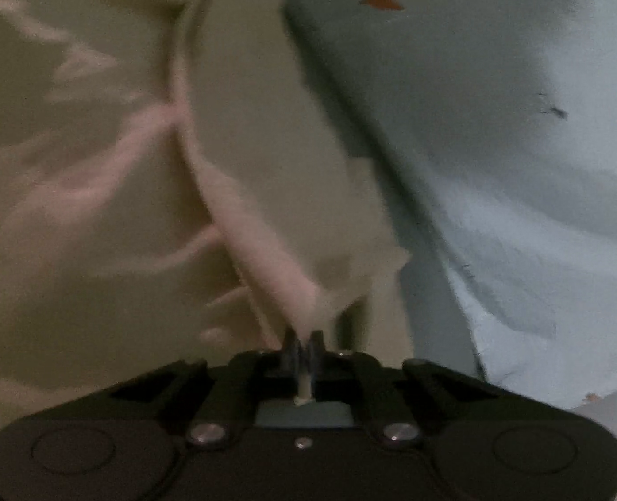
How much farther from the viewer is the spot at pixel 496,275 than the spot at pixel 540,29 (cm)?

19.8

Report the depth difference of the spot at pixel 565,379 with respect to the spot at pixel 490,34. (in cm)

15.5

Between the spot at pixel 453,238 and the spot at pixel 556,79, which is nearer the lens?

spot at pixel 556,79

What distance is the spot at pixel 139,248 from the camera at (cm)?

15.6

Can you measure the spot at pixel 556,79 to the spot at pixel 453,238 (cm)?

29.9

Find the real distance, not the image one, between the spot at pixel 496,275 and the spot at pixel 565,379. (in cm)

30.9

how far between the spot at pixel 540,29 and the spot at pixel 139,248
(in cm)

50.6

